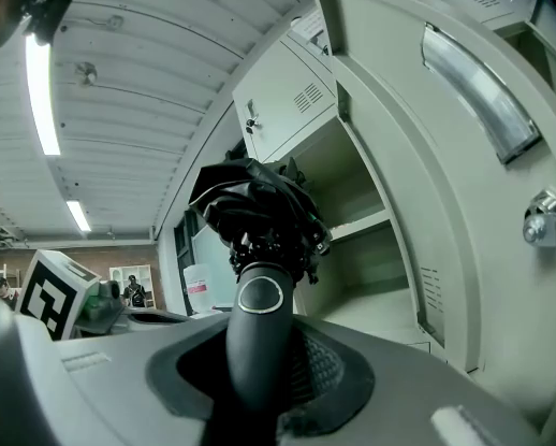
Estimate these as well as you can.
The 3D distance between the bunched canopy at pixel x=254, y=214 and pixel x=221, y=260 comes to 2.124 metres.
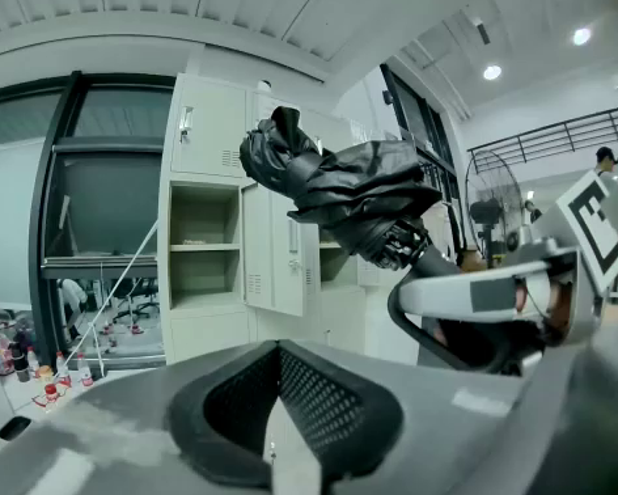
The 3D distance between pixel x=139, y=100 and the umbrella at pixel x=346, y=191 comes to 1.878 metres.
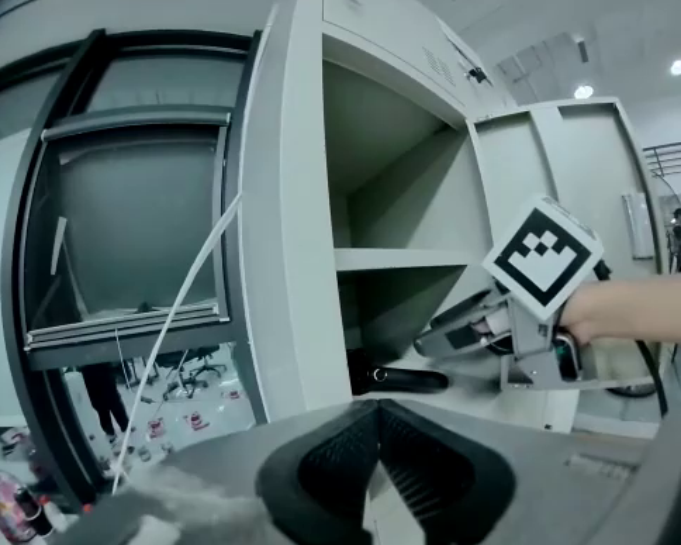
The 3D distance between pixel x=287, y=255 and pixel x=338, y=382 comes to 0.080 metres.
